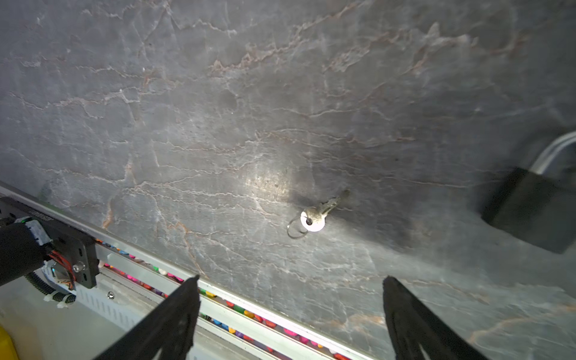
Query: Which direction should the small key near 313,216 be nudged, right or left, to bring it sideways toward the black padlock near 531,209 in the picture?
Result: right
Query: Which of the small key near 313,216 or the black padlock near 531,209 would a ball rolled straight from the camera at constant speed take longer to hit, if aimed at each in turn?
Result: the small key
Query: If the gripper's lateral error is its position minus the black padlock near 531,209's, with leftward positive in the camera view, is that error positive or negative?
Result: positive
